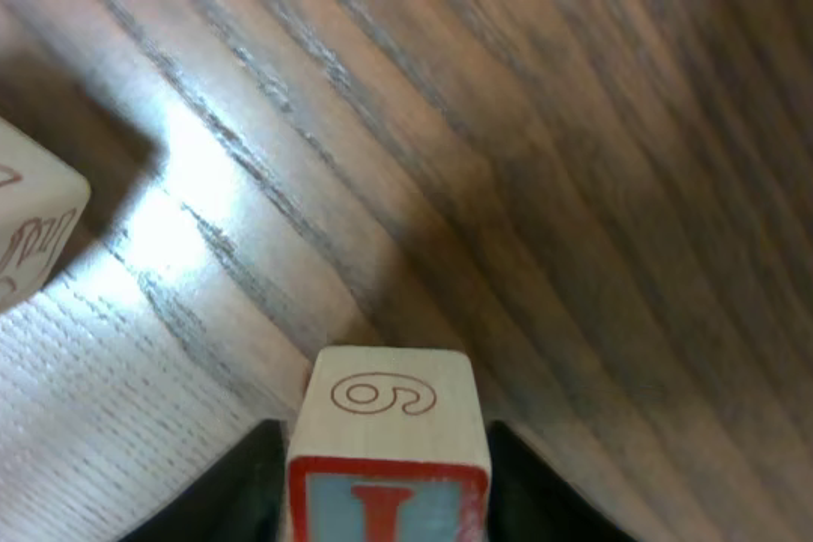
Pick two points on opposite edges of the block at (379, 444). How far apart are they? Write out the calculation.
Actual span ≈ 3.0 cm
Edge pixels: (291, 444), (485, 444)
Span in the image = 485 - 291 = 194 px
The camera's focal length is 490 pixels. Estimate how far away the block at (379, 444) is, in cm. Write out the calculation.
Distance = focal length × actual span / span in the image = 490 × 3.0 / 194 = 7.6 cm
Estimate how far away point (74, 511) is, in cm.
12.2
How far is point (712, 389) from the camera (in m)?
0.098
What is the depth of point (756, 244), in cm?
8.6
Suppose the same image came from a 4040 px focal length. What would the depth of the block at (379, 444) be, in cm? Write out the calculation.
Distance = focal length × actual span / span in the image = 4040 × 3.0 / 194 = 62.5 cm
